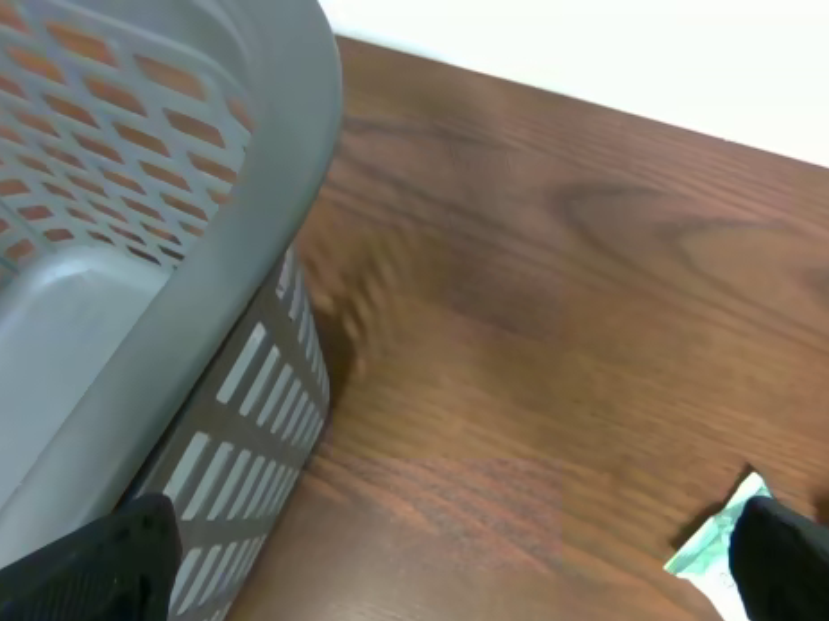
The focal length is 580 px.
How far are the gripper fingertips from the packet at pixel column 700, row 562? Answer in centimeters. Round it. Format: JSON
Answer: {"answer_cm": 30}
